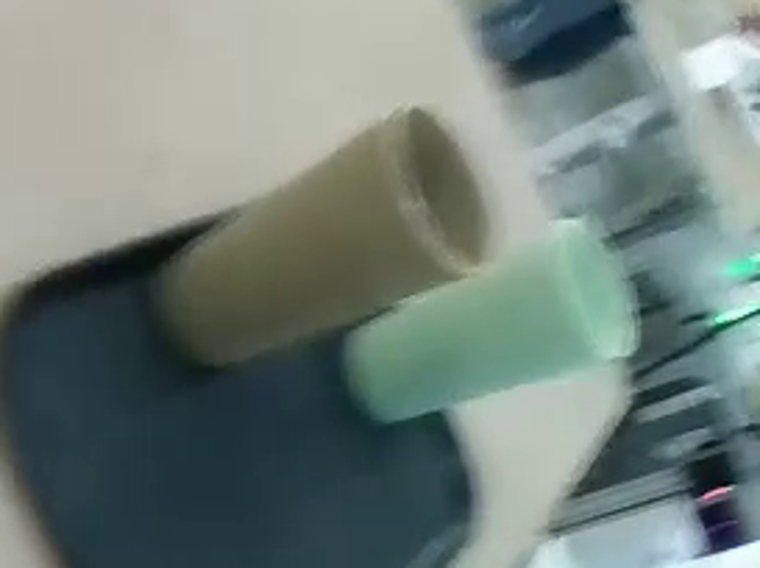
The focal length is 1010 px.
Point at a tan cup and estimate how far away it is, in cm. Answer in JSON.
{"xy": [385, 221], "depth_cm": 42.6}
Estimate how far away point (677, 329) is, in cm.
230.2
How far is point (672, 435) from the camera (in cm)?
249.4
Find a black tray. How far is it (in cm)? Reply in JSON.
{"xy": [249, 533], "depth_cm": 52.2}
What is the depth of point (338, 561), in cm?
57.6
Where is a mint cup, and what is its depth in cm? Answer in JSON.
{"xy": [552, 310], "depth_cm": 54.4}
